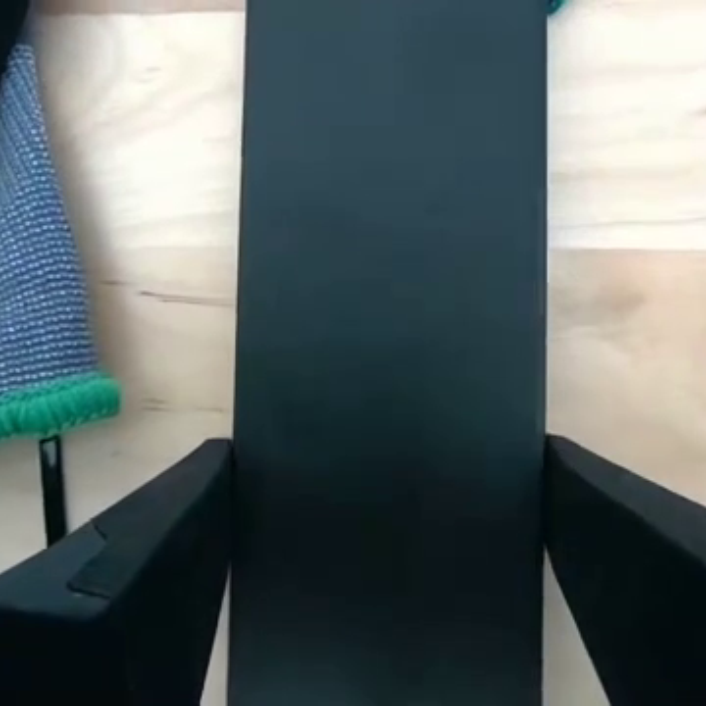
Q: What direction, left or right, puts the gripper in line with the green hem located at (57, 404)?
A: left
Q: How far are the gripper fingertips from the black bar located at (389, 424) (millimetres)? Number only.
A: 12
